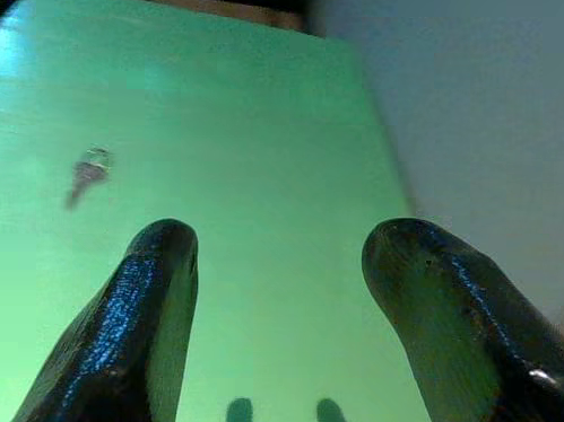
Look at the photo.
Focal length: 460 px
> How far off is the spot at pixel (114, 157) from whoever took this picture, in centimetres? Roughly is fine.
38
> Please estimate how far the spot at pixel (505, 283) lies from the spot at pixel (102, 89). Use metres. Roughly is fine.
0.45
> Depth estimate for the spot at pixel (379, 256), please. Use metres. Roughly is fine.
0.10
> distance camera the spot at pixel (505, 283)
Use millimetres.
73
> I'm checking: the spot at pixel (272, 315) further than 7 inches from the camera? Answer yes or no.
Yes
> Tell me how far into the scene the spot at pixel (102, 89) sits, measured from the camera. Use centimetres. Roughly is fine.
44
